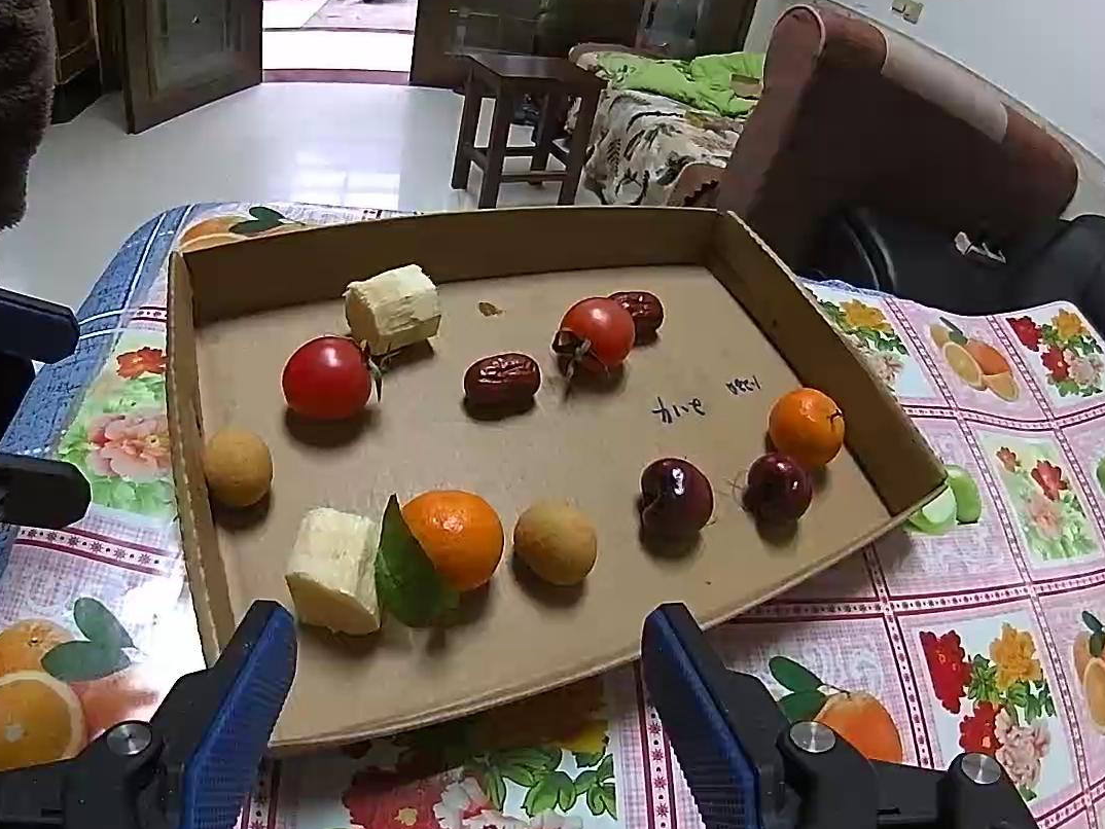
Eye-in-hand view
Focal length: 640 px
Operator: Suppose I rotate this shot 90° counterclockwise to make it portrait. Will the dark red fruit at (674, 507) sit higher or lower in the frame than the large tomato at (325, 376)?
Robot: higher
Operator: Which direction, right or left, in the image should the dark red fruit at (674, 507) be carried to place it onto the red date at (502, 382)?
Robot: left
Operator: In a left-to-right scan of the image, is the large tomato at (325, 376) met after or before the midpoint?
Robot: before
